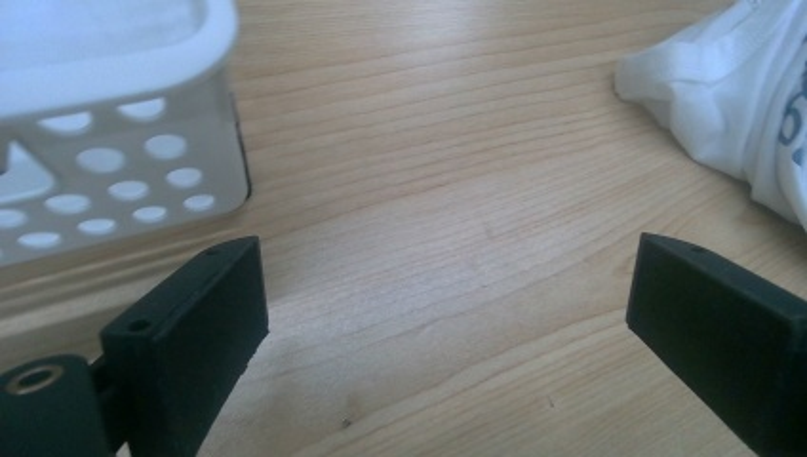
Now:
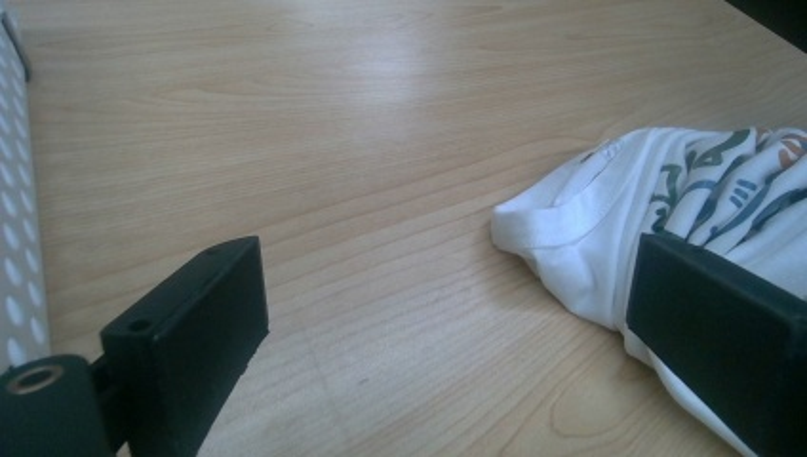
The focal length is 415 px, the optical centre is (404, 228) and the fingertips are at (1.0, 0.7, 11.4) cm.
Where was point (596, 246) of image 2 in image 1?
[734, 90]
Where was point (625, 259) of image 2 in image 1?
[768, 98]
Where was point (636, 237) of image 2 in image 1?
[784, 76]
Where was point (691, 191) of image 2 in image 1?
out of view
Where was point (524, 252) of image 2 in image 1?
[658, 89]
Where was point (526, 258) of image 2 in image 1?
[655, 100]
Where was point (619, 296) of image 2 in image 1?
[755, 135]
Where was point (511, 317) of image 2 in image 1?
[633, 156]
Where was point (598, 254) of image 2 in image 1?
[735, 98]
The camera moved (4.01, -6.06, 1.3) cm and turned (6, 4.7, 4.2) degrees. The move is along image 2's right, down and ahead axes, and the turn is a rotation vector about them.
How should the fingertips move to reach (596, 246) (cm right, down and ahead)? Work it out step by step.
Same point in image 1: (734, 90)
Lens distortion: small
Corrected for the turn = (734, 90) rotated by (-6, -4.7, -4.2) degrees = (665, 123)
Parallax in y = 123 − 246 = -123 px
Pixels from centre = 123 − 228 = -105 px
Depth = (focal length × move down − pixels from centre × move ahead) / parallax = (415 × (-6.06) − (-105) × 1.3) / (-123) = (-2514.9 − (-136.5)) / (-123) = -2378.4 / (-123) = 19.3 cm
Right of the camera = (x − centre x) × depth / focal length = (596 − 404) × 19.3 / 415 = 8.9 cm
Down from the camera = (y − centre y) × depth / focal length = (246 − 228) × 19.3 / 415 = 0.8 cm
From the fingertips = (right, down, depth) − fingertips = (8.9, 0.8, 19.3) − (1.0, 0.7, 11.4) = (7.9, 0.1, 7.9) cm
Between the fingers? no
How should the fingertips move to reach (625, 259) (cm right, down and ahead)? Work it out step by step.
Same point in image 1: (768, 98)
Lens distortion: small
Corrected for the turn = (768, 98) rotated by (-6, -4.7, -4.2) degrees = (695, 128)
Parallax in y = 128 − 259 = -131 px
Pixels from centre = 128 − 228 = -100 px
Depth = (focal length × move down − pixels from centre × move ahead) / parallax = (415 × (-6.06) − (-100) × 1.3) / (-131) = (-2514.9 − (-130)) / (-131) = -2384.9 / (-131) = 18.2 cm
Right of the camera = (x − centre x) × depth / focal length = (625 − 404) × 18.2 / 415 = 9.7 cm
Down from the camera = (y − centre y) × depth / focal length = (259 − 228) × 18.2 / 415 = 1.4 cm
From the fingertips = (right, down, depth) − fingertips = (9.7, 1.4, 18.2) − (1.0, 0.7, 11.4) = (8.7, 0.7, 6.8) cm
Between the fingers? no
